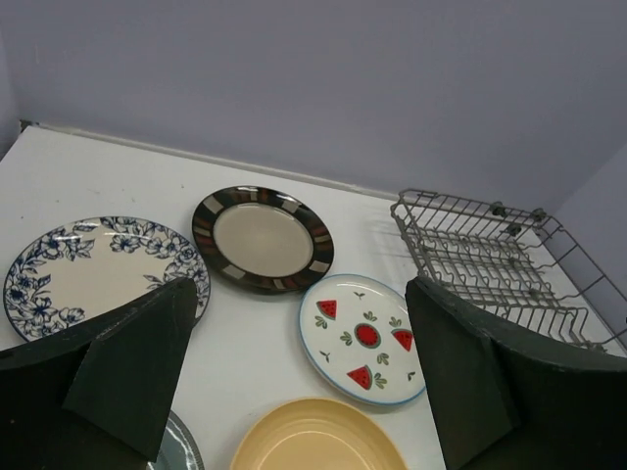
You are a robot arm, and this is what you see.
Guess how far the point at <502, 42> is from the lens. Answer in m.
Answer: Its depth is about 0.667 metres.
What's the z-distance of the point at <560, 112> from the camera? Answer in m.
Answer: 0.786 metres, roughly.
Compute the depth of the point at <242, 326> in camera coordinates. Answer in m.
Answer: The point at <242, 326> sits about 0.490 metres away.
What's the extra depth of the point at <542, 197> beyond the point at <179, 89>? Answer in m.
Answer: By about 0.312 metres.
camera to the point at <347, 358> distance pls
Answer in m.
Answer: 0.506 metres or so.
